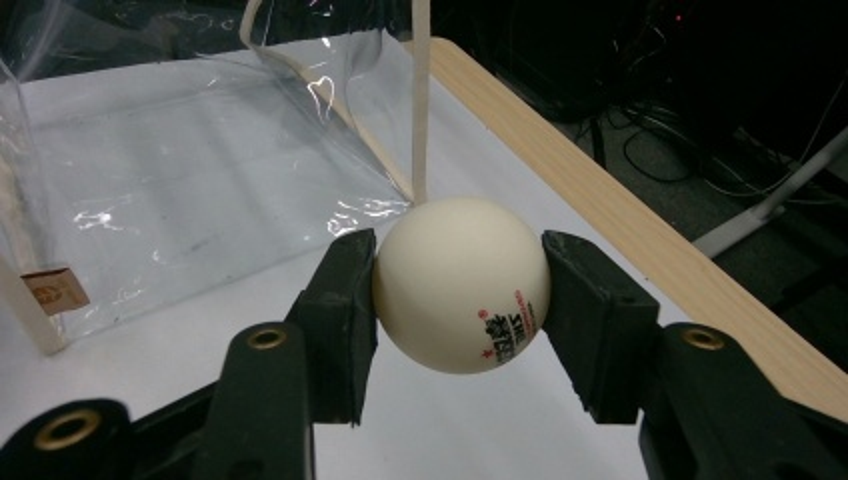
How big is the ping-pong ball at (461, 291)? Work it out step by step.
Physical size: about 3.5 cm
Opposite edges: (461, 199), (461, 373)
Apparent size = 373 - 199 = 174 px
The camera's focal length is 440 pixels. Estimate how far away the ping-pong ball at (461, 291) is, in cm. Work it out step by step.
Depth = focal length * physical size / apparent size = 440 * 3.5 / 174 = 8.9 cm
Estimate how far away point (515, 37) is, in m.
1.513
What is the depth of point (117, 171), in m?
0.320
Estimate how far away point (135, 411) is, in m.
0.220
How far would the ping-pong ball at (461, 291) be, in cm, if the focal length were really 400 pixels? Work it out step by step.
Depth = focal length * physical size / apparent size = 400 * 3.5 / 174 = 8.0 cm
